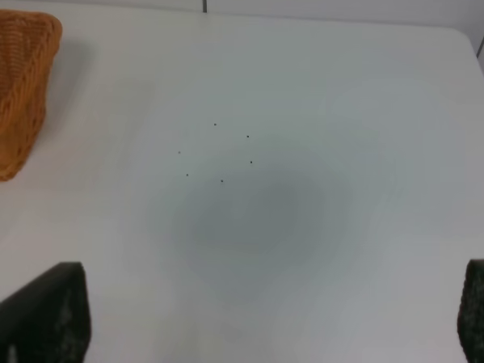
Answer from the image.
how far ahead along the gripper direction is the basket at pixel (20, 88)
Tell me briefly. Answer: Approx. 34.4 centimeters.
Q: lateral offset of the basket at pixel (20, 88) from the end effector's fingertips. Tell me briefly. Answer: Best guess: 20.6 centimeters to the left.
